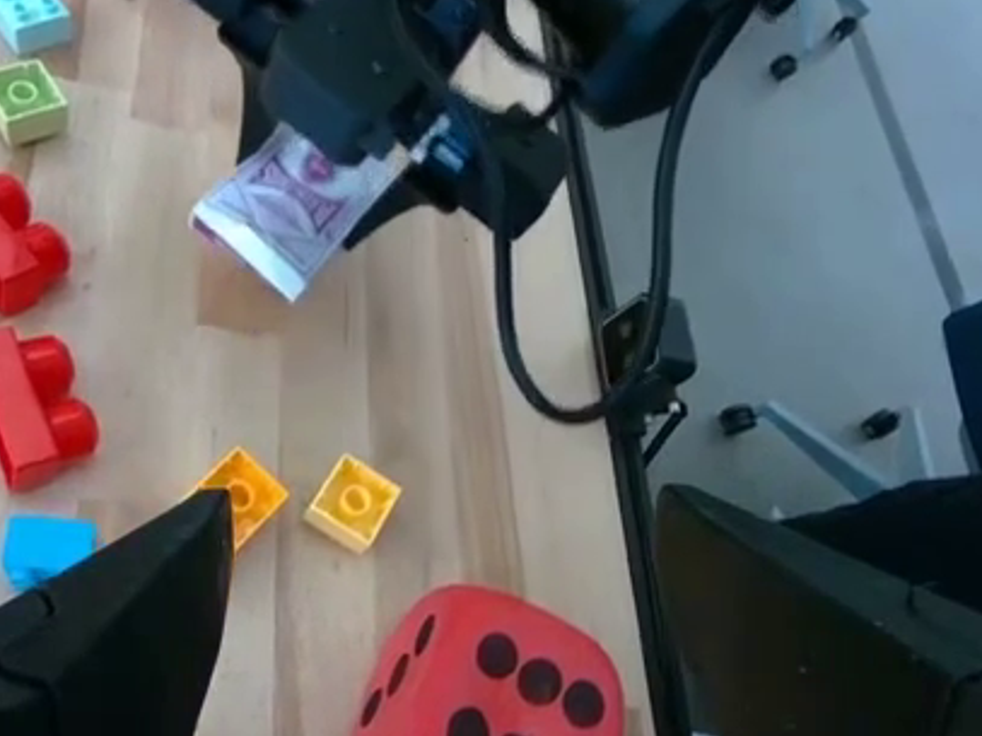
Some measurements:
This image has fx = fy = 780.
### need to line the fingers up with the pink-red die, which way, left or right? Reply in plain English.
Right!

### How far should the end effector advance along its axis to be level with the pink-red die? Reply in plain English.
Something like 0.129 meters.

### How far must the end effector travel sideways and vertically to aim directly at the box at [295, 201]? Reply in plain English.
0.051 meters to the left and 0.009 meters up, then it's aligned.

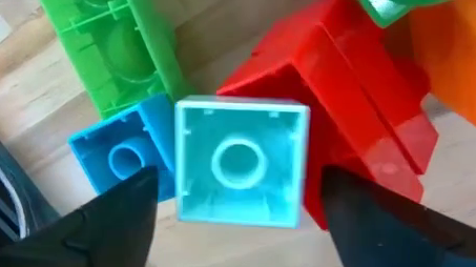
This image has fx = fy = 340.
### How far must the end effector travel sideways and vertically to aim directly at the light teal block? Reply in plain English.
0.003 meters to the left and 0.014 meters up, then it's aligned.

